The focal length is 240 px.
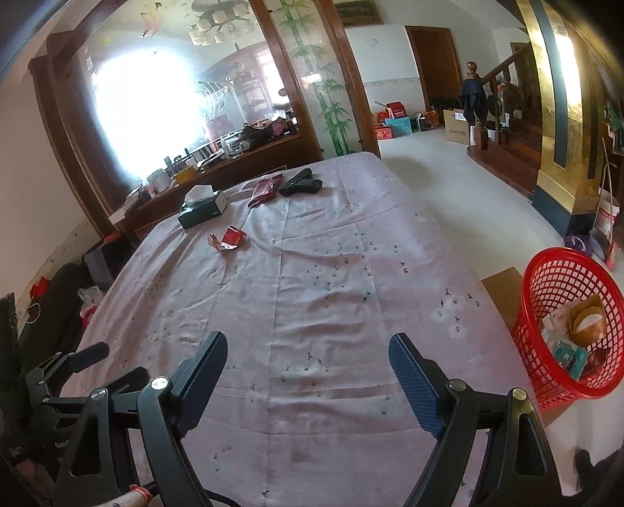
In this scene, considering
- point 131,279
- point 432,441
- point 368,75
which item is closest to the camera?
point 432,441

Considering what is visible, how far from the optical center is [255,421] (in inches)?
8.08

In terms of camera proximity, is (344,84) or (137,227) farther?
(137,227)

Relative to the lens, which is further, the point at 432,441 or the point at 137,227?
the point at 137,227

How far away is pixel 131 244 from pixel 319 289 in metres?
1.462

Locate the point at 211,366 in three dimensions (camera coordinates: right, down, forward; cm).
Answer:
(-4.1, 4.2, 9.1)

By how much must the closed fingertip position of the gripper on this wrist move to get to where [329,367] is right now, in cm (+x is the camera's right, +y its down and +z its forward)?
(2.1, 6.4, 10.1)

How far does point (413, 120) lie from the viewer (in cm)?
328.6

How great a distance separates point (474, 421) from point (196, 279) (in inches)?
18.98

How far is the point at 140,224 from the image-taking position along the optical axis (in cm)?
108.8

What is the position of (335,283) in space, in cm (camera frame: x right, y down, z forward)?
(3.8, 1.9, 31.9)

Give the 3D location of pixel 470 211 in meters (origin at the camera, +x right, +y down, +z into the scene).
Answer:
(1.266, -0.450, 1.507)

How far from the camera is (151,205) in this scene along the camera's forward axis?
0.999 m

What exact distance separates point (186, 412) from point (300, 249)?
13.79 inches

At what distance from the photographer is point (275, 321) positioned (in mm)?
304

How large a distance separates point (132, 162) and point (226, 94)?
1.176 m

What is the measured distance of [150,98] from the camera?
129.8cm

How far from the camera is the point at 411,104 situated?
3329mm

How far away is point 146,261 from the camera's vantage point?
2.025 feet

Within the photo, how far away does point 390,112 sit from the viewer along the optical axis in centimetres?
326.1

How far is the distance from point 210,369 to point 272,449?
6.13 inches

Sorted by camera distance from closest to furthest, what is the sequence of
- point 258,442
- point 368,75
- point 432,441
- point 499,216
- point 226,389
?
point 432,441 < point 258,442 < point 226,389 < point 499,216 < point 368,75

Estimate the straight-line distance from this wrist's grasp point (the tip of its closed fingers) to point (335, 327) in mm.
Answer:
144

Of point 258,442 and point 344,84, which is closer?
point 258,442

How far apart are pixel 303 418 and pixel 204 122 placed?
244.8cm

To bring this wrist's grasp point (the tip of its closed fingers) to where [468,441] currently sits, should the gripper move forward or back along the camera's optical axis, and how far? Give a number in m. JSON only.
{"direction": "back", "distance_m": 0.086}

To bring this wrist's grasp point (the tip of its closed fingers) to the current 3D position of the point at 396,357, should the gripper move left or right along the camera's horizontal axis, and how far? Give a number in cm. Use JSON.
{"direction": "right", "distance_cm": 4.3}
